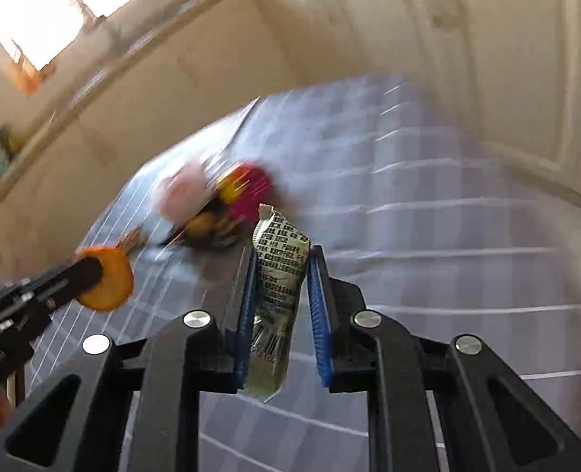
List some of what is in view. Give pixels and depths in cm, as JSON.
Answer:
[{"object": "crumpled printed wrapper", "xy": [278, 273], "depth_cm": 11.9}]

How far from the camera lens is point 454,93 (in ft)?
2.674

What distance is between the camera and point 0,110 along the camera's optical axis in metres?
1.101

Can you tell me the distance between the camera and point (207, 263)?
0.953 ft

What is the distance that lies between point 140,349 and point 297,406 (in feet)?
0.440

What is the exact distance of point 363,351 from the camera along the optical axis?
0.080 m

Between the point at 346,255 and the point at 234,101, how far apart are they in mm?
1220

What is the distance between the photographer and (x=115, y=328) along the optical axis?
0.297 m

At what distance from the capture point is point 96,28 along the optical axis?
112.3cm

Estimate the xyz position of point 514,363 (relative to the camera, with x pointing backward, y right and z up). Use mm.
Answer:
(-138, 117, -74)

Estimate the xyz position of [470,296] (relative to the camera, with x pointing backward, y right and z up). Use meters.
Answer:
(-0.172, 0.104, -0.039)

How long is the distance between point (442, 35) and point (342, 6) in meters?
0.349

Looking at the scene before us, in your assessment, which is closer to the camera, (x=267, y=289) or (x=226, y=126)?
(x=267, y=289)

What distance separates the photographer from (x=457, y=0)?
1.796 ft

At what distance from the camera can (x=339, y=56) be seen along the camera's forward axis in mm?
1076

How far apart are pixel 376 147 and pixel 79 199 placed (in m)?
1.205

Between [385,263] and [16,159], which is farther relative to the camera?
[16,159]
